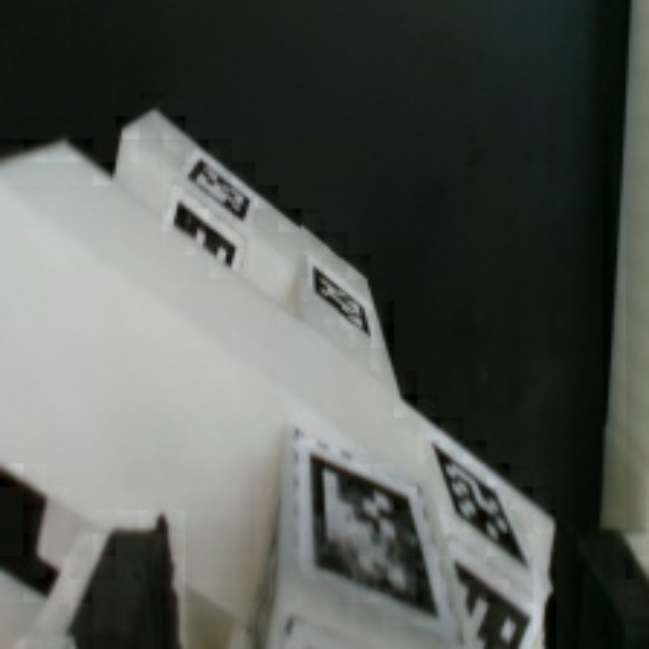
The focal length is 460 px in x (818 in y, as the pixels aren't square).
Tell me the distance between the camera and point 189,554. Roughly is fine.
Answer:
95 mm.
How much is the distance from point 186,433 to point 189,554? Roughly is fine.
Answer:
15 mm.
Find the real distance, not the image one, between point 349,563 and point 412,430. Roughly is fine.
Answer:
48 mm.
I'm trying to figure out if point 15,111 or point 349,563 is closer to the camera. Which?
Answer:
Point 349,563.
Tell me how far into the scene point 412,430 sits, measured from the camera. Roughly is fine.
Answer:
117 mm.
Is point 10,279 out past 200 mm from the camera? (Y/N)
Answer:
N.
